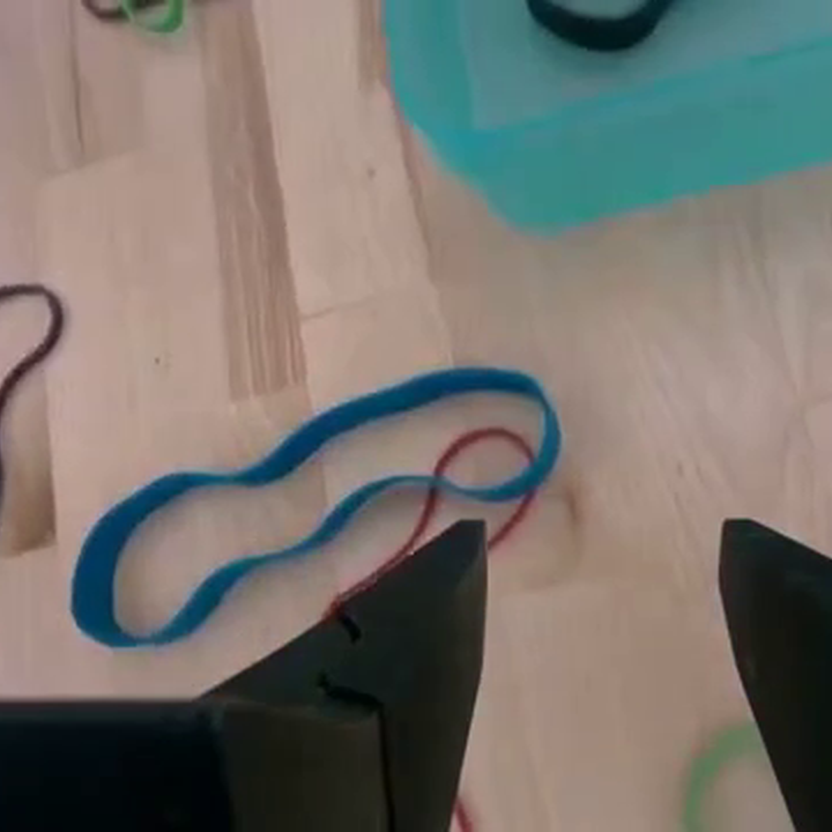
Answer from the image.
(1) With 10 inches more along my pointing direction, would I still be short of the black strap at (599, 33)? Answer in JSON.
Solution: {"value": false}
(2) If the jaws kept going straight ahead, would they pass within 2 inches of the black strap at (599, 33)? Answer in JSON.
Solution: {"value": false}
